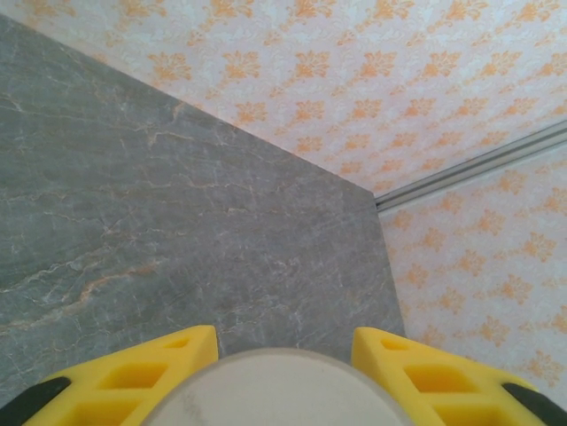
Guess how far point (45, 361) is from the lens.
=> roughly 11.1 in
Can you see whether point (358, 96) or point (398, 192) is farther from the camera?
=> point (398, 192)
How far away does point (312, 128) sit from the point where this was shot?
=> roughly 23.8 in
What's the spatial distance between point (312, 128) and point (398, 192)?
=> roughly 14.5 in
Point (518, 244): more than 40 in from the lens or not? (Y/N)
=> N
